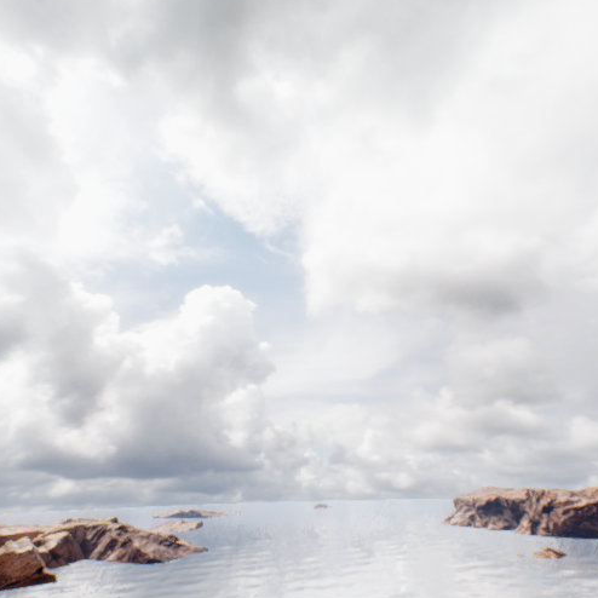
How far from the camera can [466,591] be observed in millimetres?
77750

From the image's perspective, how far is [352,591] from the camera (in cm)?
7909

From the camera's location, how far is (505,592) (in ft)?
251

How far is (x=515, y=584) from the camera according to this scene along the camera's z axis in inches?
3239

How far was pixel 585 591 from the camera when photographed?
7627 centimetres

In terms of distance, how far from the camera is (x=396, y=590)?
79.3 meters
